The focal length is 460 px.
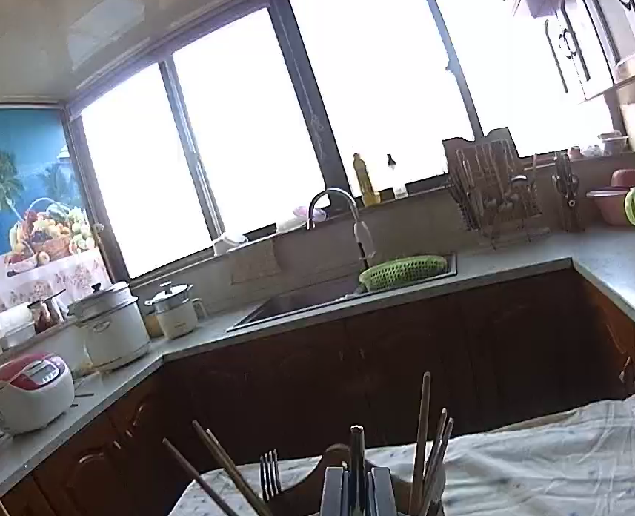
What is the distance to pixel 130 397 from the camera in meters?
1.394

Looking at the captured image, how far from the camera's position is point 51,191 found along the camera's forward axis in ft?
7.012

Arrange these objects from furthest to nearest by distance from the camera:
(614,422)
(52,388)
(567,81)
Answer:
(567,81), (52,388), (614,422)

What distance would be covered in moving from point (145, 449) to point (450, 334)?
105.9 centimetres

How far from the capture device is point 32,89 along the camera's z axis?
201.5 centimetres

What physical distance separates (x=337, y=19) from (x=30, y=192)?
66.16 inches

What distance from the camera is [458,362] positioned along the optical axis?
1.297 metres

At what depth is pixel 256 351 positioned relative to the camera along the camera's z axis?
148.2 centimetres

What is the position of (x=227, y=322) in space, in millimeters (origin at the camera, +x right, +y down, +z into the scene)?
(-354, 245, 1753)

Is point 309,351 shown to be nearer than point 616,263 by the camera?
No

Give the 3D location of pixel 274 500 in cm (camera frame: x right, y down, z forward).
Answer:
(-3.9, 19.7, 33.9)

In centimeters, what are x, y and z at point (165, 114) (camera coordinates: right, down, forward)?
(-79.2, -78.4, 224.6)

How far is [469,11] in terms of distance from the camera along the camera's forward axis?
176.1 centimetres

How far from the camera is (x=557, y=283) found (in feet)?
3.824

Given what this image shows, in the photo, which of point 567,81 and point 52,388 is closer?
point 52,388

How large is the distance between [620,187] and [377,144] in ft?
3.390

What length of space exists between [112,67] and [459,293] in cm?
218.9

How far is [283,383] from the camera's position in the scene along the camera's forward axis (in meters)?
1.478

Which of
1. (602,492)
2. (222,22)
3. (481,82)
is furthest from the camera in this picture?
(222,22)

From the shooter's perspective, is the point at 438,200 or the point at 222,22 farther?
the point at 222,22

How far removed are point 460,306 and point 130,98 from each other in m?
2.048

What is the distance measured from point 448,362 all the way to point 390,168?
0.889 metres

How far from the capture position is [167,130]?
88.99 inches
